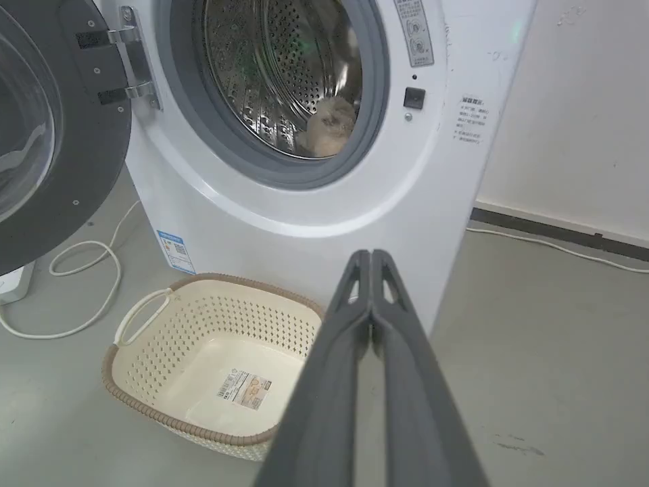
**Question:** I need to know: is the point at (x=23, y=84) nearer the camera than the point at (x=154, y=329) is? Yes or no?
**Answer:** yes

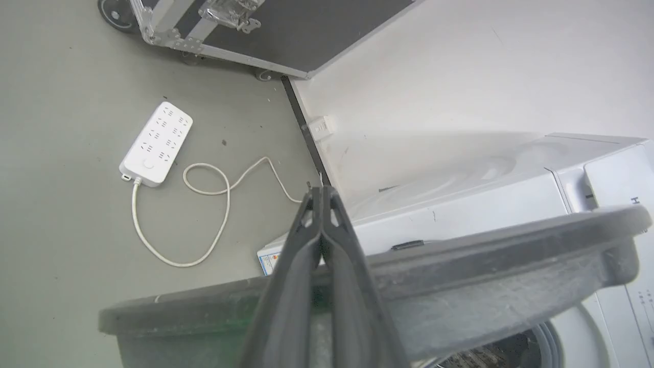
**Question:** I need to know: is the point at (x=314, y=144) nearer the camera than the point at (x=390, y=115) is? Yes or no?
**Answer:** no

